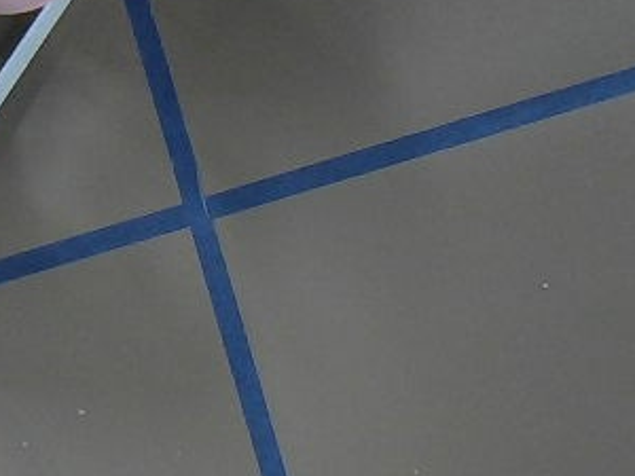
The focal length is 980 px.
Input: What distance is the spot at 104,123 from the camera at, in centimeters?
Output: about 40.9cm
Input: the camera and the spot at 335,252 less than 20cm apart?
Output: no
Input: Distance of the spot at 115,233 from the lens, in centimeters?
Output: about 40.4cm
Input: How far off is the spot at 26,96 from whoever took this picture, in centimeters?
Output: about 41.1cm
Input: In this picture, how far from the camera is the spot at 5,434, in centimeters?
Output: about 39.6cm
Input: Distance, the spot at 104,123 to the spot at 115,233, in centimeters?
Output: about 4.6cm
